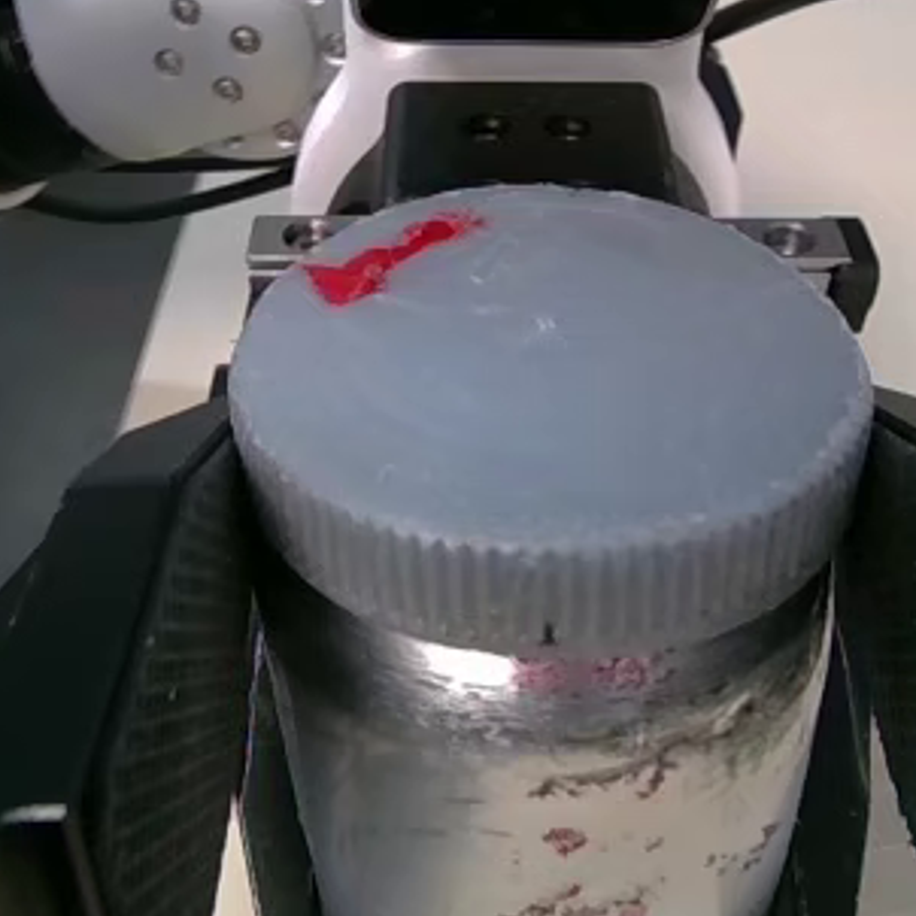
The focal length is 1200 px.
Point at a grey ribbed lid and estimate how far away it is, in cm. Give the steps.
Pixel: (574, 426)
Opposite edges: (235, 420), (868, 420)
Size in pixels = 868 - 235 = 633 px
True size ≈ 4.4 cm
Distance = focal length × true size / size in pixels = 1200 × 4.4 / 633 = 8.3 cm
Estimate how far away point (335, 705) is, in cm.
8.7
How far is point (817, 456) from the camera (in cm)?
7.9
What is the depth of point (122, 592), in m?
0.069
